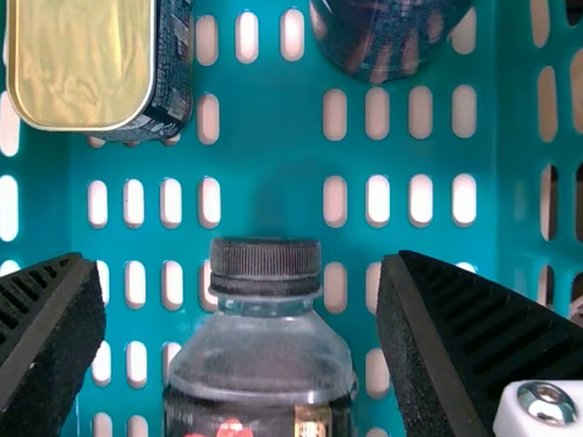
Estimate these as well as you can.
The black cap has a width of 1.9 cm.
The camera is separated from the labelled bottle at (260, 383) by 14.8 cm.
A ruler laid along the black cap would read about 3.8 cm.
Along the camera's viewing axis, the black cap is 15.7 cm out.
